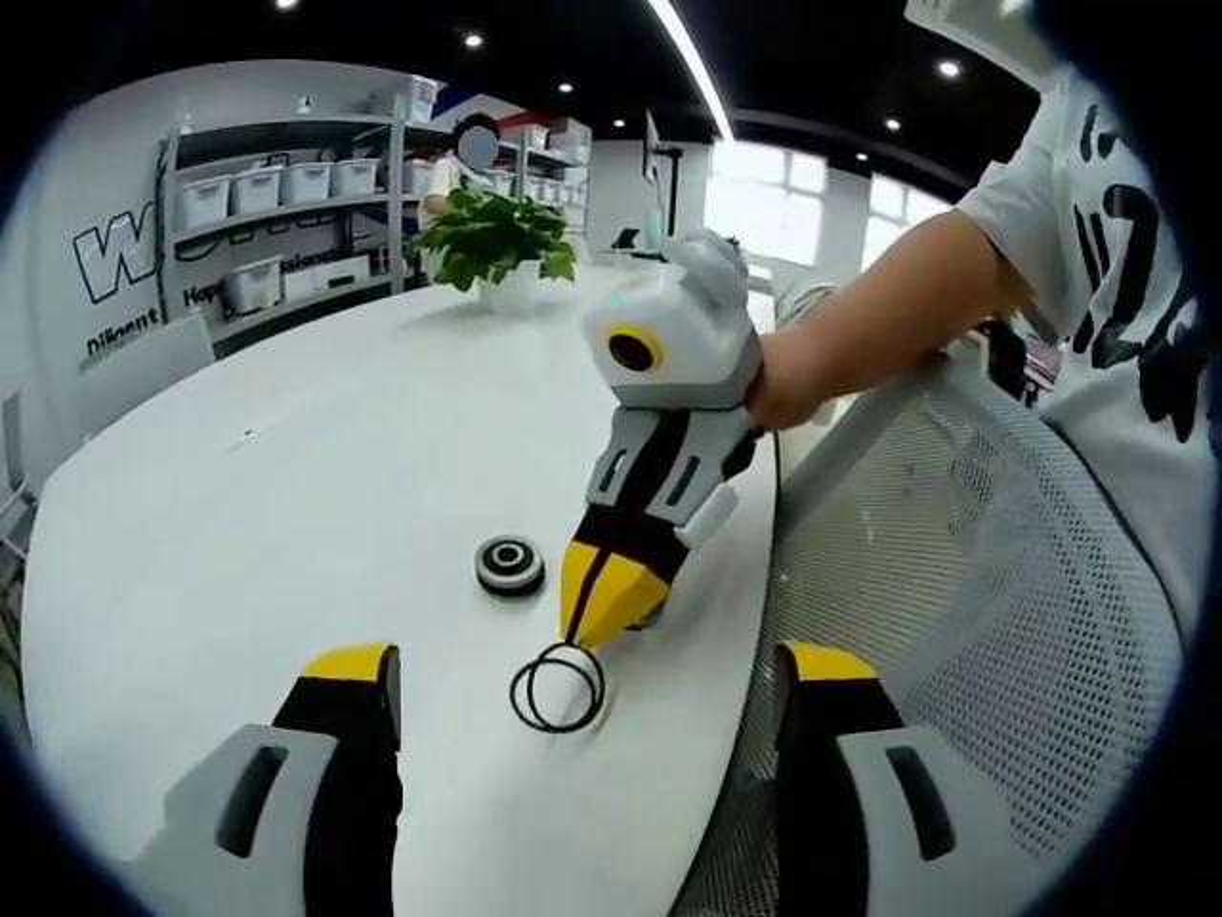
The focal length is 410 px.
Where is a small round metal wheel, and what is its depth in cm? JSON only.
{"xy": [510, 572], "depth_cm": 23.0}
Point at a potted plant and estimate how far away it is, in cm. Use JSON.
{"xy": [503, 243], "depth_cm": 73.3}
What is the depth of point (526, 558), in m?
0.241
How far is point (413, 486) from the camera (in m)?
0.318
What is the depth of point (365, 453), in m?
0.353
